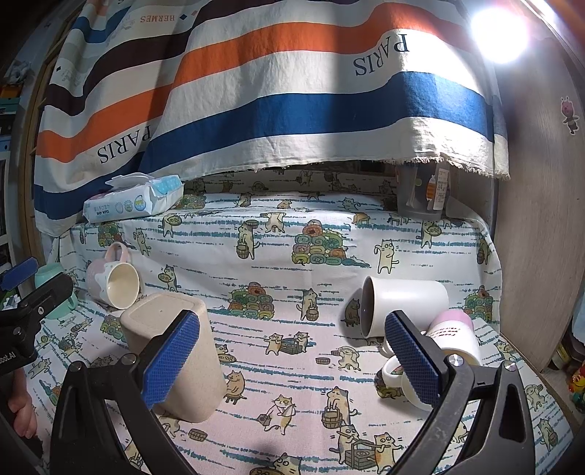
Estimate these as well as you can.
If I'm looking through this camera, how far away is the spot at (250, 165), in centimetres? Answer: 31.4
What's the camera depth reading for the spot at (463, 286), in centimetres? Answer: 29.1
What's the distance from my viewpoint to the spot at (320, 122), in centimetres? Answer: 29.2
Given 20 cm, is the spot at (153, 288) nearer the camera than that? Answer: no
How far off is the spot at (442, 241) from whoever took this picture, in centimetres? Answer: 28.6
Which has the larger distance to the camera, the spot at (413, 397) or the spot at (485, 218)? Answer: spot at (485, 218)
